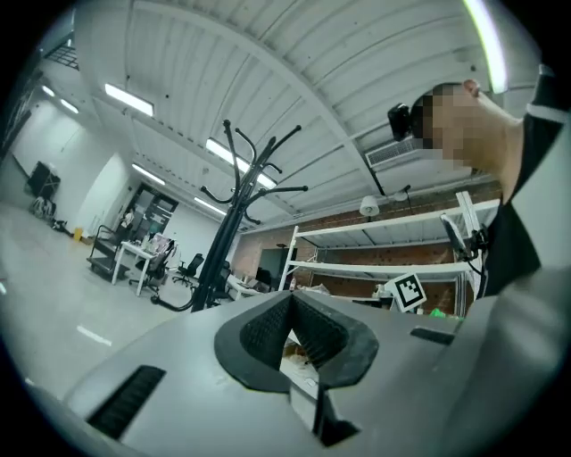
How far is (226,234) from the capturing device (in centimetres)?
35.3

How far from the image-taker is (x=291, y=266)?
2182mm

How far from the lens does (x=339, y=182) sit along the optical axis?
85.72 inches

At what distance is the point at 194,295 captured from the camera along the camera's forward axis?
287 millimetres

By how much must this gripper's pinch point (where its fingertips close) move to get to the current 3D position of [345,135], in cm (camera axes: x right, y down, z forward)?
(61.9, -105.2, 111.8)

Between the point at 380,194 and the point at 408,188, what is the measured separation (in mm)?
673

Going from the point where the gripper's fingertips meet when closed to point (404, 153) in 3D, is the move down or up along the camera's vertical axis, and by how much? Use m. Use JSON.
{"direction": "up", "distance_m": 0.841}

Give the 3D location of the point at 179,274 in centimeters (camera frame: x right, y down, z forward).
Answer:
(-403.2, 176.9, 408.2)

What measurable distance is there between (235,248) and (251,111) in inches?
201.21

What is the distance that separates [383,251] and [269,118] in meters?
2.26

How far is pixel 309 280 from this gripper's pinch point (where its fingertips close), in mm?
2283

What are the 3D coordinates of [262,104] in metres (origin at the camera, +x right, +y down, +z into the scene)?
(-0.304, -1.486, 1.285)

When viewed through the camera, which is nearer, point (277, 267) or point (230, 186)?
point (277, 267)

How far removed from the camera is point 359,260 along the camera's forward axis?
1711 millimetres

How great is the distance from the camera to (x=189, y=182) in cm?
349.7

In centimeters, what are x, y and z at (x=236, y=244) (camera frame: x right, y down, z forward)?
(-219.5, 73.1, 556.3)

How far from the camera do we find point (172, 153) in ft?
7.63

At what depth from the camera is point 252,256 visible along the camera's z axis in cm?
421.3

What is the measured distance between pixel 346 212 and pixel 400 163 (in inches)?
48.55

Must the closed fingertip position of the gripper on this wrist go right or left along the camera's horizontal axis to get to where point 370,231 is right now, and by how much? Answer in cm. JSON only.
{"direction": "right", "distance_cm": 89.3}

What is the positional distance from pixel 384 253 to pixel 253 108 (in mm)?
2488

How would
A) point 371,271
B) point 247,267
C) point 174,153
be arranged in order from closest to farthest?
point 371,271 < point 174,153 < point 247,267

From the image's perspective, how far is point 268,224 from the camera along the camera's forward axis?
4.36 metres

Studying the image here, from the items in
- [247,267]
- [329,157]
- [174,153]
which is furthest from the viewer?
[247,267]

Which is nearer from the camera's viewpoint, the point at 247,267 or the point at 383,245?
the point at 383,245

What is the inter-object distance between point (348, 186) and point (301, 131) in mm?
1240

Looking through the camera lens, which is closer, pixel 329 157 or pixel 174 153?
pixel 329 157
